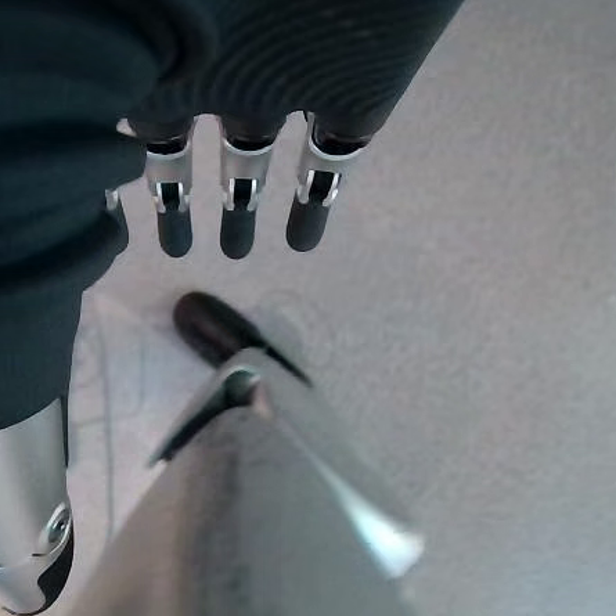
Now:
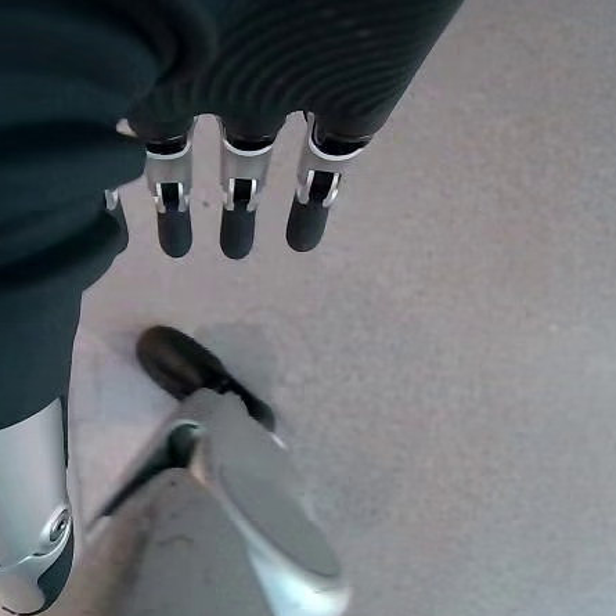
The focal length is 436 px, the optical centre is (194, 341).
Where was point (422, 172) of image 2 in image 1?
[478, 131]
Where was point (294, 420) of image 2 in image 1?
[332, 389]
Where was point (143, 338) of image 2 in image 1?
[179, 305]
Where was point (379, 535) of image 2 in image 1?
[416, 507]
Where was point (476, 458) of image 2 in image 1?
[523, 433]
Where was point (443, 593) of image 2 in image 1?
[481, 568]
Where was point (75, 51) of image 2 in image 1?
on the gripper
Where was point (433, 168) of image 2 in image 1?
[490, 126]
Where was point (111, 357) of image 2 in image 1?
[146, 323]
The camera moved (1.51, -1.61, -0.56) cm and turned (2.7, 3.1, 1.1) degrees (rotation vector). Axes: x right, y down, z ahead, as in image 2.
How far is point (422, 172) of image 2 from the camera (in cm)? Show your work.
Same point in image 1: (478, 131)
Lens distortion: small
Corrected for the turn = (478, 131) rotated by (-2.7, -3.1, -1.1) degrees = (436, 157)
Disparity in y = 157 - 172 = -15 px
Pixels from centre = 157 - 341 = -184 px
Depth = (focal length * move down - pixels from centre * move ahead) / disparity = (436 * (-1.61) - (-184) * (-0.56)) / (-15) = (-701.96 - 103.04) / (-15) = -805 / (-15) = 53.7 cm
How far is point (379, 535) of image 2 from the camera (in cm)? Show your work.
Same point in image 1: (416, 507)
Lens distortion: small
Corrected for the turn = (416, 507) rotated by (-2.7, -3.1, -1.1) degrees = (394, 522)
Disparity in x = 394 - 379 = 15 px
Pixels from centre = 394 - 194 = 200 px
Depth = (focal length * move right - pixels from centre * move ahead) / disparity = (436 * 1.51 - 200 * (-0.56)) / 15 = (658.36 - (-112)) / 15 = 770.36 / 15 = 51.4 cm
